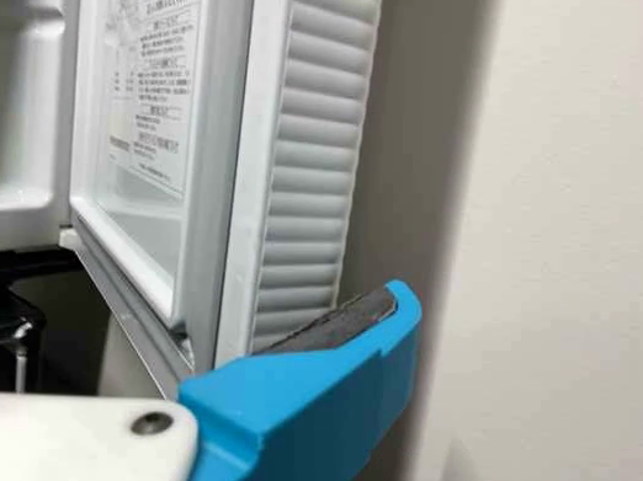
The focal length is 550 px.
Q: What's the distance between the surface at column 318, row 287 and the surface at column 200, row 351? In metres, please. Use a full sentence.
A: The vector from the surface at column 318, row 287 to the surface at column 200, row 351 has a length of 0.042 m.
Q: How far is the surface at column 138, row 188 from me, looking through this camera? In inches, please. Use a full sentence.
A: The surface at column 138, row 188 lies at roughly 10.4 in from the camera.
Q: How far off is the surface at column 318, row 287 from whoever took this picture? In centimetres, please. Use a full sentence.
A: From the viewpoint of this photo, the surface at column 318, row 287 is 15.9 cm away.
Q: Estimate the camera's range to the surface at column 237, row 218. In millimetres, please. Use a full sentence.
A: The distance from the camera to the surface at column 237, row 218 is 152 mm.
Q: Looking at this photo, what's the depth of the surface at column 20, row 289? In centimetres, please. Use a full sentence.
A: From the lens, the surface at column 20, row 289 is about 41.1 cm away.
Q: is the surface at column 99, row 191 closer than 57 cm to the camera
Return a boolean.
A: true
